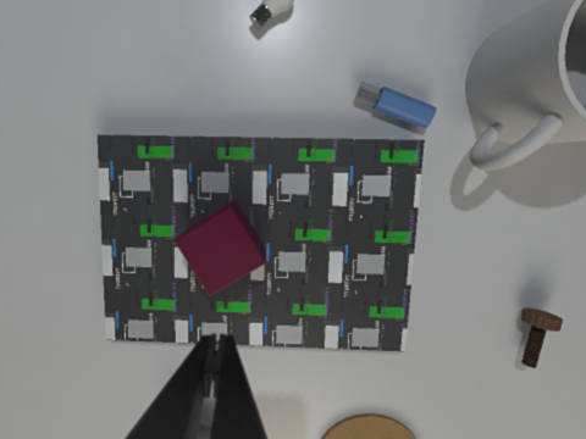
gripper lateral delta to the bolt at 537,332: 0.23 metres to the right
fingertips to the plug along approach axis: 0.14 metres
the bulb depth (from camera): 0.25 metres
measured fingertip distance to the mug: 0.21 metres
